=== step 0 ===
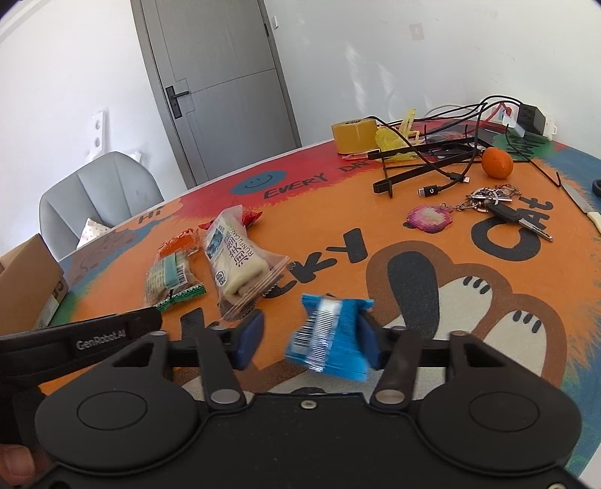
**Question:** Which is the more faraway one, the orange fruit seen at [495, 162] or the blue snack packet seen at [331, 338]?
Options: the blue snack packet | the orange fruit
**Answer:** the orange fruit

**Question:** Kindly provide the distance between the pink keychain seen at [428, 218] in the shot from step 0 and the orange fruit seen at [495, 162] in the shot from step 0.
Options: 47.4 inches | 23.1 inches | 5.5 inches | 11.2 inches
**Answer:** 5.5 inches

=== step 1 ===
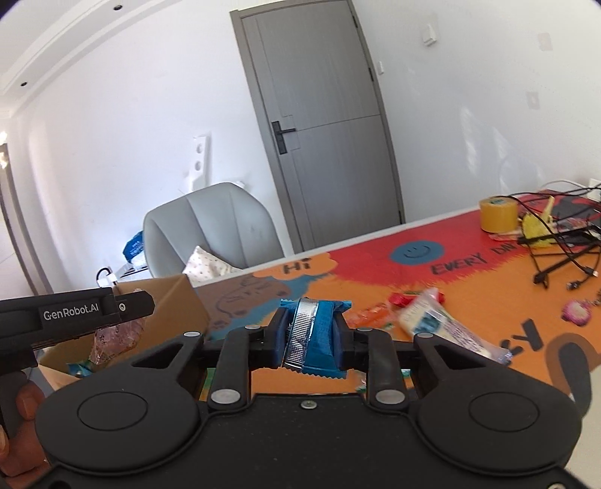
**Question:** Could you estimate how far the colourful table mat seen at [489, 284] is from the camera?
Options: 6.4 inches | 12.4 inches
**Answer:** 12.4 inches

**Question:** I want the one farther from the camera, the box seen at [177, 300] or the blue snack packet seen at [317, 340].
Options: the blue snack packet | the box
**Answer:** the box

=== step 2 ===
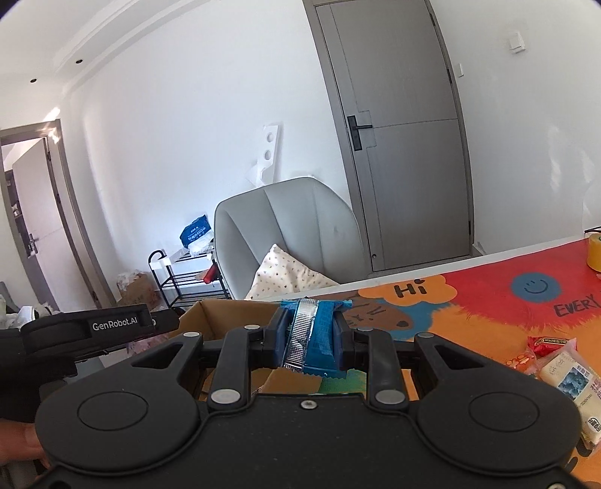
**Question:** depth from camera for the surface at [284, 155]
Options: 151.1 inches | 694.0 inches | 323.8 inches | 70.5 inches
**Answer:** 70.5 inches

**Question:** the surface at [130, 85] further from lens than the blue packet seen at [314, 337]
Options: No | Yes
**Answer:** Yes

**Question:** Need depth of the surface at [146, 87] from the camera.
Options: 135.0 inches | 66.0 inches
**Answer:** 66.0 inches

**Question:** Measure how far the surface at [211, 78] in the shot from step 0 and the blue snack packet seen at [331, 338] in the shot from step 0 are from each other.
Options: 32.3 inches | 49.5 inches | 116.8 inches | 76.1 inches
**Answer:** 76.1 inches

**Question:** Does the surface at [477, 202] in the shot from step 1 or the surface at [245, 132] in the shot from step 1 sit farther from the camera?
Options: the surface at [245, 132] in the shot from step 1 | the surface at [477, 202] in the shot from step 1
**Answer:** the surface at [245, 132] in the shot from step 1

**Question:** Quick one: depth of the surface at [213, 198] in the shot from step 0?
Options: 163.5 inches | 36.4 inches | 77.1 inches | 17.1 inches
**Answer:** 17.1 inches

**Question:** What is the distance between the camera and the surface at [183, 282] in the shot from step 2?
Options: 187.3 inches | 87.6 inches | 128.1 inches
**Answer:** 87.6 inches

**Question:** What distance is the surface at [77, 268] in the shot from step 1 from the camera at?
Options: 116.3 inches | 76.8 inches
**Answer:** 76.8 inches

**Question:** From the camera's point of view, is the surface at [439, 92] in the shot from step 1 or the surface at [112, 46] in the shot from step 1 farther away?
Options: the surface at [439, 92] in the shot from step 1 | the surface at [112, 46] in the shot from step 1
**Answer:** the surface at [112, 46] in the shot from step 1

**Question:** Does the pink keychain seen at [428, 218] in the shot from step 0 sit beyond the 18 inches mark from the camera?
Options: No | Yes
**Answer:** No

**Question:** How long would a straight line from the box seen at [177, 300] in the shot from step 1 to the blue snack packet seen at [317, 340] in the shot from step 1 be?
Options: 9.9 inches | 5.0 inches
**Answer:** 9.9 inches

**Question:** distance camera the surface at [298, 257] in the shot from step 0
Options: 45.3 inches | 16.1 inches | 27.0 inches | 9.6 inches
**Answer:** 9.6 inches

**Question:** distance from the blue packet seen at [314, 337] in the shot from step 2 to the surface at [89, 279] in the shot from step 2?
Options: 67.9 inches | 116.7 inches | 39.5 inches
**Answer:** 116.7 inches

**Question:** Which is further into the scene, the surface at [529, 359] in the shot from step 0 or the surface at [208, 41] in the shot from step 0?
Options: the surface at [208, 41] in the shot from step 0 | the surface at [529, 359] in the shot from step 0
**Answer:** the surface at [208, 41] in the shot from step 0

